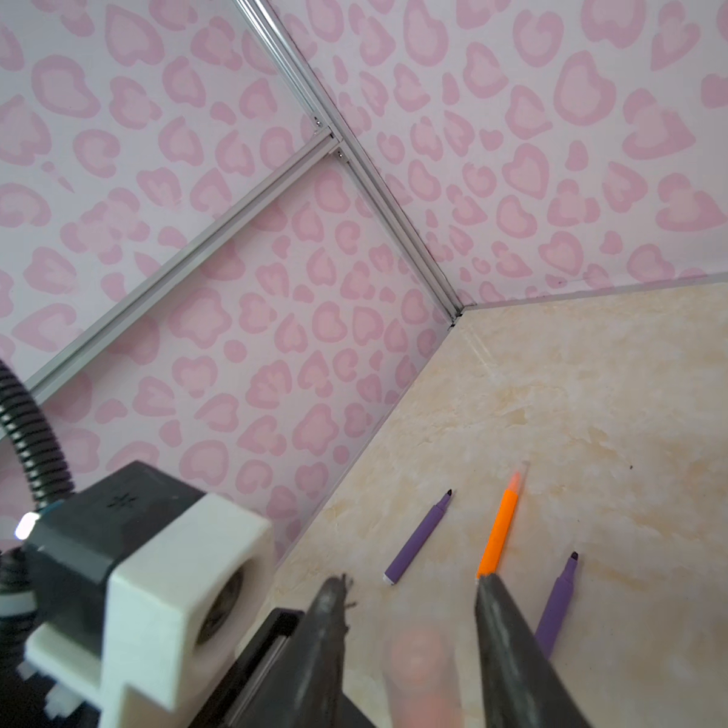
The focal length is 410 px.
the purple pen at (433, 517) forward offset from the jaw tips along the approach axis (inches):
11.7
axial distance tip to the orange pen at (506, 511) (inches):
10.1
the orange pen at (506, 511) sideways distance from gripper (inches; use signs: + is right):
4.2
required lateral move for the purple pen at (433, 517):
right
